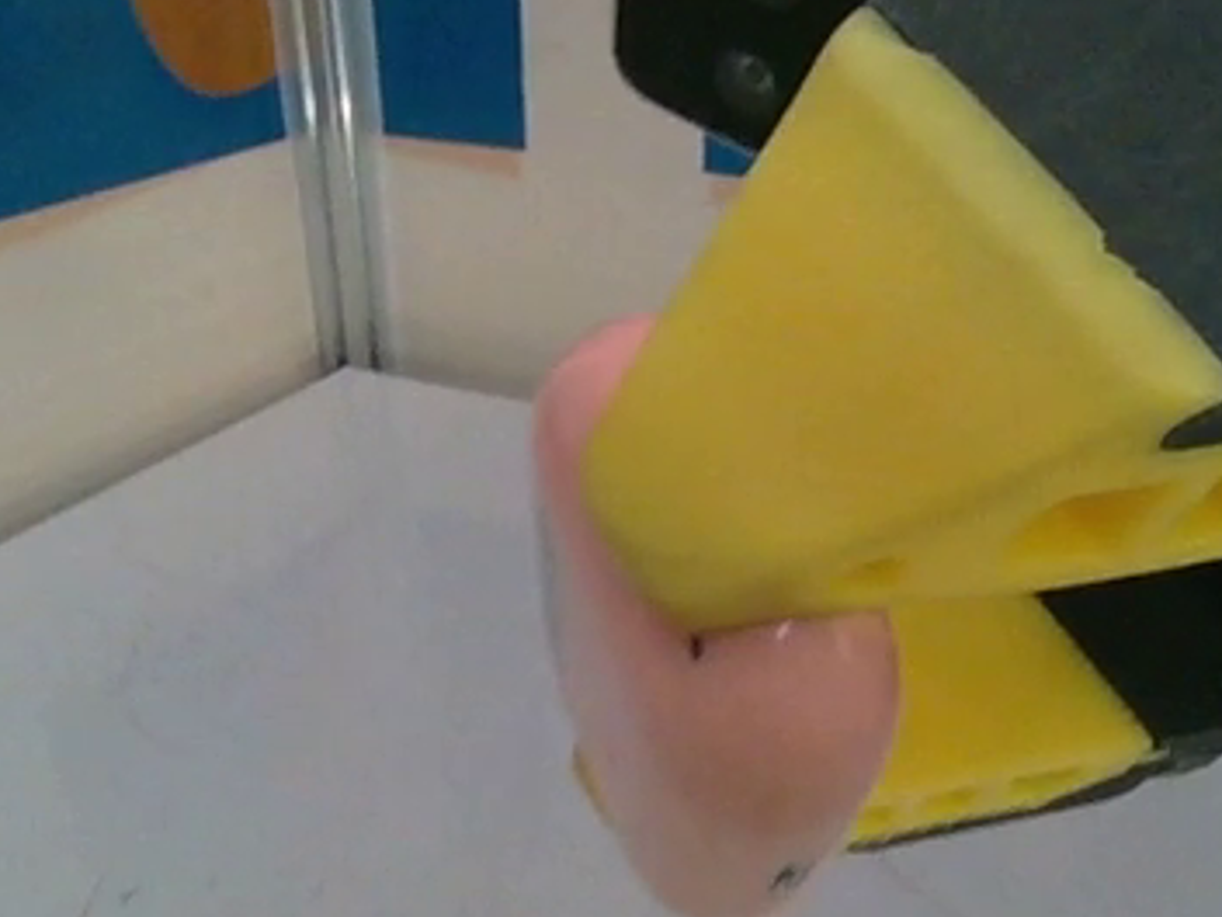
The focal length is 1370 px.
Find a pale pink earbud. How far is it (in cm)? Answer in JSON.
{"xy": [730, 755], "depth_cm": 9.7}
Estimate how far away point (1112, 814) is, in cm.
46.5
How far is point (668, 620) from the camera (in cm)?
9.6
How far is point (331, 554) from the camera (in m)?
0.617
